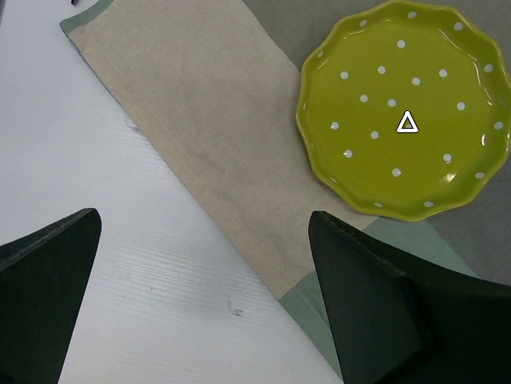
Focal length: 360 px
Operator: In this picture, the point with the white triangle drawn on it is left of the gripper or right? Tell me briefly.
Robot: The answer is right.
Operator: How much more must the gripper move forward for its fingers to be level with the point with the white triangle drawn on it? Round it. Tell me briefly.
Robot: 17 cm more.
